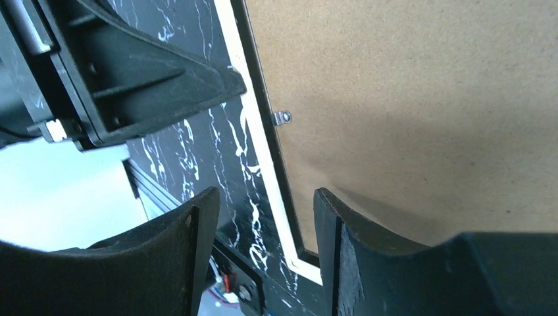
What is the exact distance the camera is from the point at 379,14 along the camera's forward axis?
10.9 cm

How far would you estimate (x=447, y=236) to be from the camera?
0.405 ft

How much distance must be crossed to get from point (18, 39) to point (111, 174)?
48.1cm

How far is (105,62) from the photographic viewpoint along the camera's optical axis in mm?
154

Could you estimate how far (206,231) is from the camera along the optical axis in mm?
121

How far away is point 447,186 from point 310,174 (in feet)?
0.25

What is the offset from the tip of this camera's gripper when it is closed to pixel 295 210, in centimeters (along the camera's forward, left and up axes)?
(4.7, -1.9, -1.6)

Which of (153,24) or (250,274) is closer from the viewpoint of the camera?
(153,24)

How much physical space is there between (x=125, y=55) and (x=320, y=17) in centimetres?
10.6

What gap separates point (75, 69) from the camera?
141 mm

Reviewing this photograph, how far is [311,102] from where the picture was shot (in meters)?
0.15

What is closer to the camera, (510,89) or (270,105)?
(510,89)

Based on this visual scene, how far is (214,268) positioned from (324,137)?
283 mm

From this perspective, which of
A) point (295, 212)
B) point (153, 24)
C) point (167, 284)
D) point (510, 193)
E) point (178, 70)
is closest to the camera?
point (167, 284)

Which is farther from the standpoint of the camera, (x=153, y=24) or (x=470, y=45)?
(x=153, y=24)

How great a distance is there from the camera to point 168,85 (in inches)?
6.37

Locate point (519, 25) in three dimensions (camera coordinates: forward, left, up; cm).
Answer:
(8.2, -7.0, 3.9)

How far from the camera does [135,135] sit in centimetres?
15.7

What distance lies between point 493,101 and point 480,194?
36mm

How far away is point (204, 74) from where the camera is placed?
0.16 m

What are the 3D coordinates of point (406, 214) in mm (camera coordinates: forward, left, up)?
(134, -60, -25)

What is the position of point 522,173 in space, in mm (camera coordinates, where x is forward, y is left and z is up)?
(95, -82, -4)

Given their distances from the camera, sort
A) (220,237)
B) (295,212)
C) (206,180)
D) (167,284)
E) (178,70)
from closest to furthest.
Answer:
(167,284) → (178,70) → (295,212) → (206,180) → (220,237)

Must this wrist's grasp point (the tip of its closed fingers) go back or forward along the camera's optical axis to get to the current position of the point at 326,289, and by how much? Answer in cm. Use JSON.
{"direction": "back", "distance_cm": 3.9}

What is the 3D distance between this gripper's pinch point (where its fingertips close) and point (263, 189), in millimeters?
88

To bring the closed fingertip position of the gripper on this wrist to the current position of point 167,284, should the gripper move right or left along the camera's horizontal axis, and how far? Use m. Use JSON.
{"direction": "left", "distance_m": 0.023}

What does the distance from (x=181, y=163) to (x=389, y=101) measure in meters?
0.29
